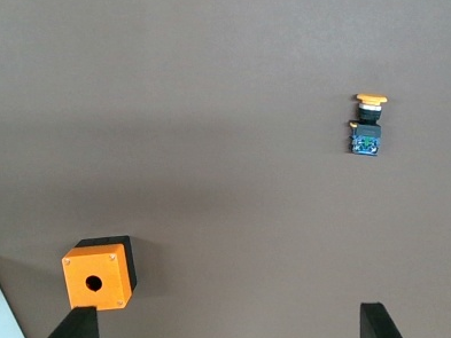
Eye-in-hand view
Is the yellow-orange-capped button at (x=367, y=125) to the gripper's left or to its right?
right

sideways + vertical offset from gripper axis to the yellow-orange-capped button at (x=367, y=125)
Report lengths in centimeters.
right: 15.6 centimeters, then up: 4.5 centimeters

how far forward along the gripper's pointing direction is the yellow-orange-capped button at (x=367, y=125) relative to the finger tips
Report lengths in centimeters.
41.7 centimeters

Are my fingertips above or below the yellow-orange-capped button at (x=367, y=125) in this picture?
below

